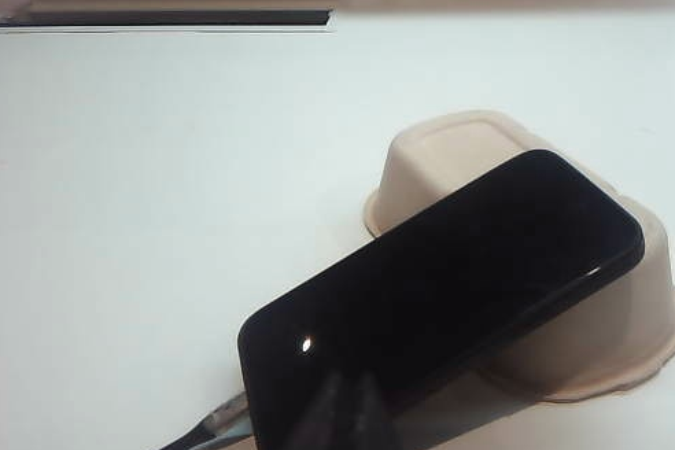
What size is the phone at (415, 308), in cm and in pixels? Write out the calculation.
Actual span ≈ 16.2 cm
Edge pixels: (250, 408), (603, 195)
Span in pixels = √((603 − 250)² + (408 − 195)²) = 412 px
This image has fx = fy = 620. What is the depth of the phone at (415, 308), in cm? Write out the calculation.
Distance from the camera = focal length × actual span / span in pixels = 620 × 16.2 / 412 = 24.4 cm
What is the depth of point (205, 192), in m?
0.401
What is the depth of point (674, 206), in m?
0.378
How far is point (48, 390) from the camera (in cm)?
27.2
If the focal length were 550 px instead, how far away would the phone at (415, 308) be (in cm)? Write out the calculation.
Distance from the camera = focal length × actual span / span in pixels = 550 × 16.2 / 412 = 21.6 cm
